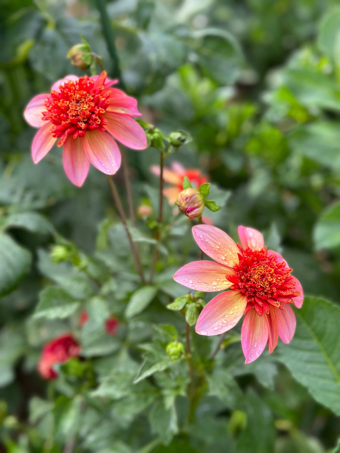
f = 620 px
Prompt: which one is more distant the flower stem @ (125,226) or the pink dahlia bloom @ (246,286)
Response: flower stem

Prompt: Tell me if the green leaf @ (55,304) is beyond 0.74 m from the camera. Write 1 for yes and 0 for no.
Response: 0

